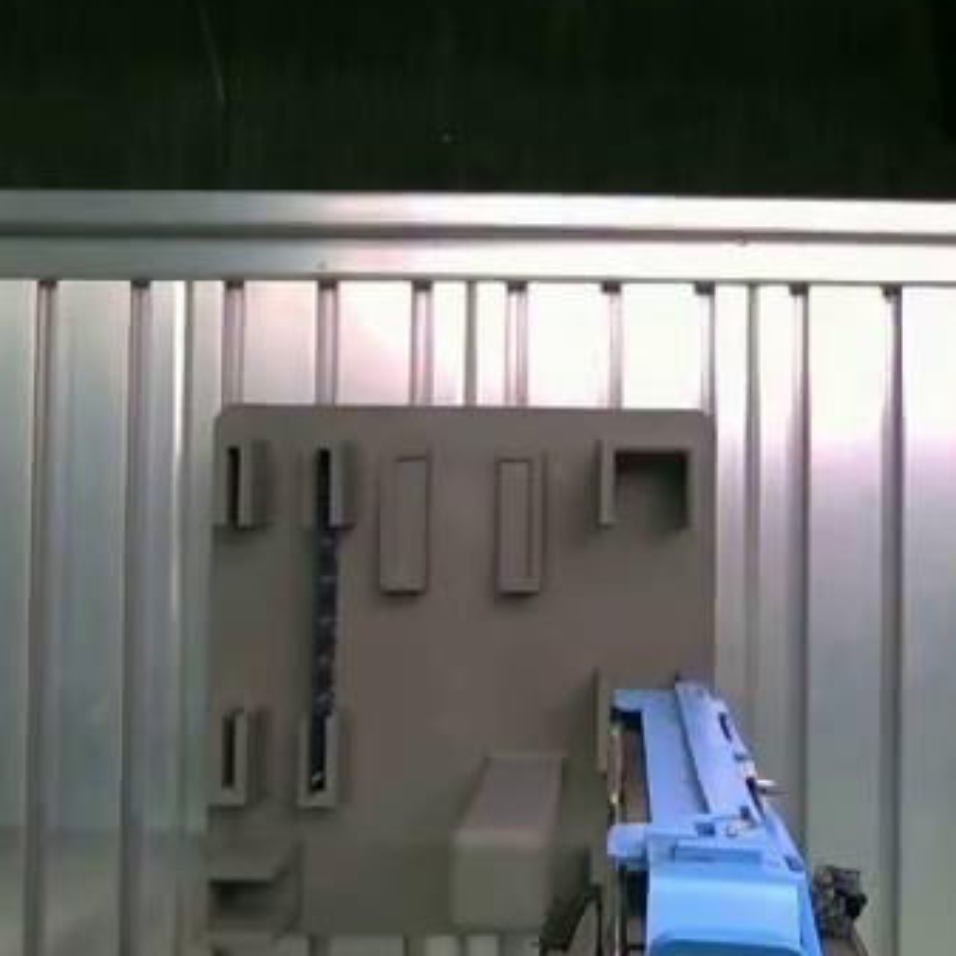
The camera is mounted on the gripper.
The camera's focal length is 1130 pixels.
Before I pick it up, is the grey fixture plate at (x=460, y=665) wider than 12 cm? Yes.
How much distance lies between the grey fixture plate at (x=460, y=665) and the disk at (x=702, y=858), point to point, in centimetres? Around 33.2 cm.
